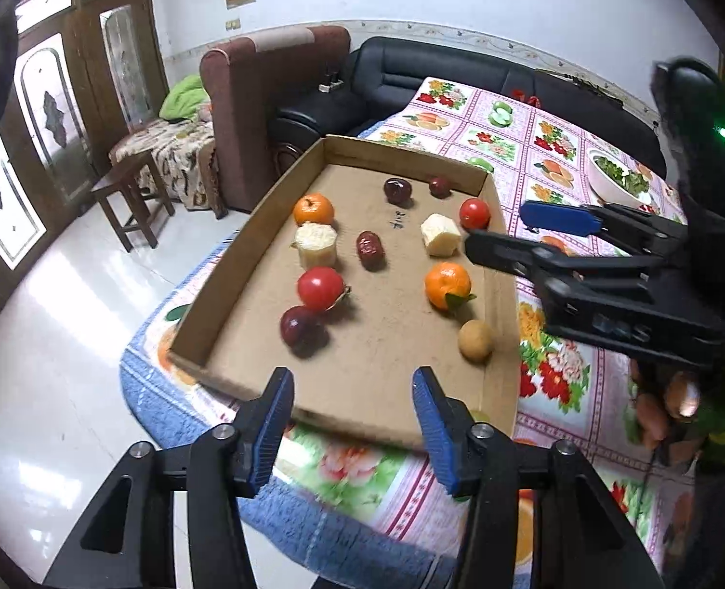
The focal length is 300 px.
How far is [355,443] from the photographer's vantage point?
0.160m

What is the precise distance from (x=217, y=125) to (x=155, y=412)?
4.412ft

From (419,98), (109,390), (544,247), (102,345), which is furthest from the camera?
(102,345)

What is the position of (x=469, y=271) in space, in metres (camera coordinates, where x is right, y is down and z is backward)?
(0.094, -0.020, -0.248)

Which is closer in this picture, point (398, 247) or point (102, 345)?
point (398, 247)

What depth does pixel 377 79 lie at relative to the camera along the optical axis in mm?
1286

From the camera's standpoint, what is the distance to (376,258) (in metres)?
0.235

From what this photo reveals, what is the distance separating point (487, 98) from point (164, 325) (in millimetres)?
658

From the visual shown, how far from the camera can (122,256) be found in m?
1.352

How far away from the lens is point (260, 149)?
49.41 inches

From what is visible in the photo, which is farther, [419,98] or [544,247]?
[419,98]

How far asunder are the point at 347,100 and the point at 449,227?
4.622ft

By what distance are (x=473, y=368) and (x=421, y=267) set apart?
9.5cm

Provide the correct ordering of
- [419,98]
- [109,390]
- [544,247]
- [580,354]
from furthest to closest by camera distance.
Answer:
[109,390] > [419,98] > [580,354] > [544,247]

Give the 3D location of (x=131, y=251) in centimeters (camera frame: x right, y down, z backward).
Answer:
(-138.3, -26.6, -137.2)

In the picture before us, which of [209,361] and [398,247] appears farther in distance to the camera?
[398,247]

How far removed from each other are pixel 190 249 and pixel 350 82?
127.3 centimetres

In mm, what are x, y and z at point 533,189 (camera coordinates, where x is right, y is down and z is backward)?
(246, -149, -354)

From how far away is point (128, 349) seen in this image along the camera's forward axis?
0.190 meters

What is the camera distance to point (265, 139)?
1243 mm

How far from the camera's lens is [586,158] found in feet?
1.377

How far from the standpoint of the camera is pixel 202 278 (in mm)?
229

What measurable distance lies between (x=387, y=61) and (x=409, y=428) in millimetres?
1697
